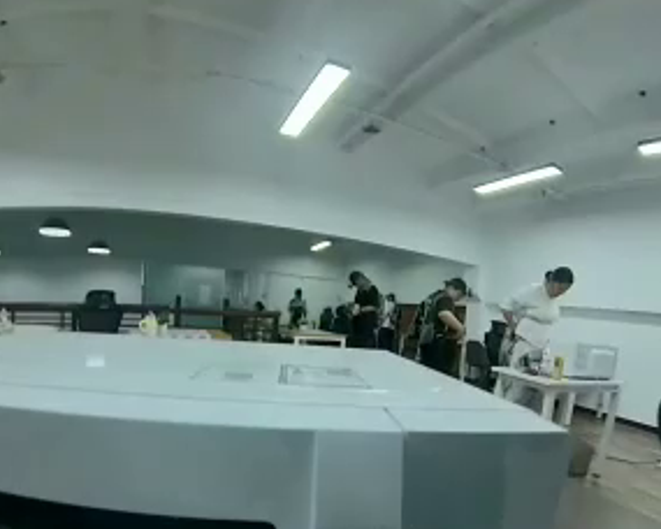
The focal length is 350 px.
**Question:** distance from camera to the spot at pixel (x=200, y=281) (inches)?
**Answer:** It's about 212.6 in away.

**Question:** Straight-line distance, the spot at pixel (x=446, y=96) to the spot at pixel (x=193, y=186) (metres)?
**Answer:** Straight line: 3.046 m.

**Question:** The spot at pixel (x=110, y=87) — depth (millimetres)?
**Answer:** It's 3665 mm away.

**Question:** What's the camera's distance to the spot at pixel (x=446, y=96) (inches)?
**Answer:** Close to 145.4 in.

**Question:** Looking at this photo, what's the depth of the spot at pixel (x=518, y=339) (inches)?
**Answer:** Roughly 106.4 in from the viewpoint.

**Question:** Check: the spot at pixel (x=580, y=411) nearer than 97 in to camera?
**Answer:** No.

